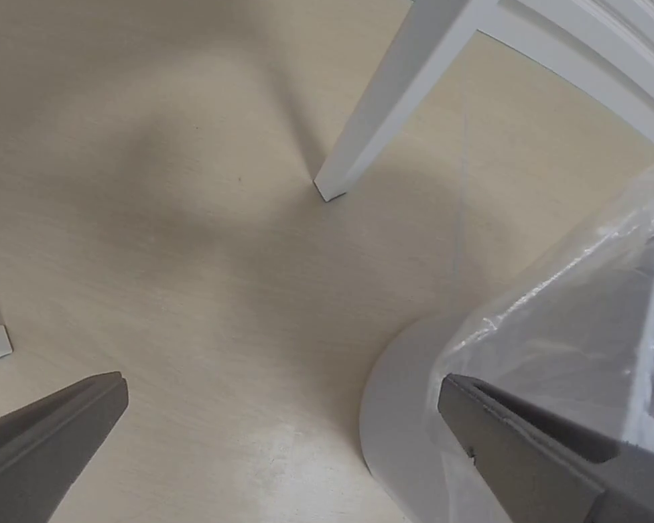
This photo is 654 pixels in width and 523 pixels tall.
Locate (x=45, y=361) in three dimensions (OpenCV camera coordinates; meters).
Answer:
(-0.224, 0.090, 0.224)

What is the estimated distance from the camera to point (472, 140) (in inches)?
15.63

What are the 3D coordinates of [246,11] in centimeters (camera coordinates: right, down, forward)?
(-9.3, -30.6, 34.9)

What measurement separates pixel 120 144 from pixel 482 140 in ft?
1.347

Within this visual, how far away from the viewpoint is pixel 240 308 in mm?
283

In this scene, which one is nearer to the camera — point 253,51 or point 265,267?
point 265,267

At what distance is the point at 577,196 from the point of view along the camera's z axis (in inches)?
17.01

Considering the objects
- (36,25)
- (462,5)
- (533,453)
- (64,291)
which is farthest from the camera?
(36,25)

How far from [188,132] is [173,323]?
0.587 feet

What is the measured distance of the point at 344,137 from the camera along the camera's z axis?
243 millimetres

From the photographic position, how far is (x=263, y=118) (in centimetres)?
32.5

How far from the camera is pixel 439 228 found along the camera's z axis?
13.98 inches

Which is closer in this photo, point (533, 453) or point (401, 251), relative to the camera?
point (533, 453)

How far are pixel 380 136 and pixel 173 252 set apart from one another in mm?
191

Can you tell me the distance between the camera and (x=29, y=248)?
0.236 metres

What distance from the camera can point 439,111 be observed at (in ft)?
1.286

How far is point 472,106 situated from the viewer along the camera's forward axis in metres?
0.411

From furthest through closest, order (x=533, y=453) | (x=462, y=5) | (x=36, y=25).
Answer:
(x=36, y=25), (x=462, y=5), (x=533, y=453)

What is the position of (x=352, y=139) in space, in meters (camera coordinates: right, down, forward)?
(0.019, -0.086, 0.237)

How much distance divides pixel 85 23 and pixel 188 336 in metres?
0.380

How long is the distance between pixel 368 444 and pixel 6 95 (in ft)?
1.607

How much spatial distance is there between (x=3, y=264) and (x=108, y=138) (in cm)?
15.4

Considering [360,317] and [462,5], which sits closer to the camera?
[462,5]
